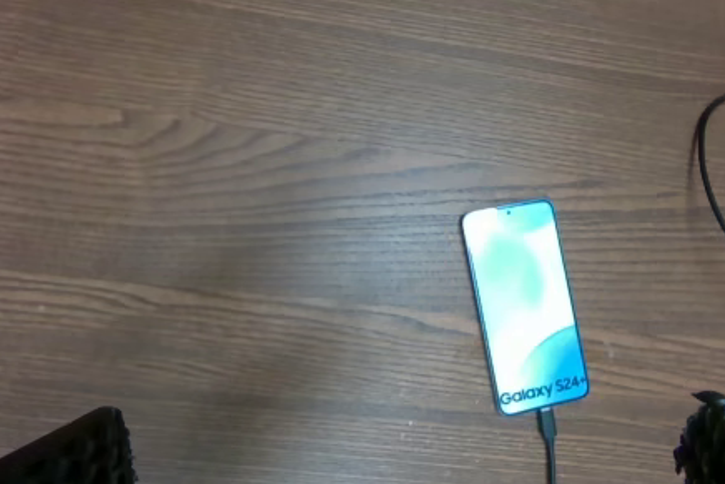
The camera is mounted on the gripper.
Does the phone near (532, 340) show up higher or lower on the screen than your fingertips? Higher.
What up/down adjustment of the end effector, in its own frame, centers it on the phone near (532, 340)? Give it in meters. 0.174 meters down.
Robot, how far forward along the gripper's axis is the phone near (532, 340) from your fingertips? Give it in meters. 0.271 meters.
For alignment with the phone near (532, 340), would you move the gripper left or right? Right.
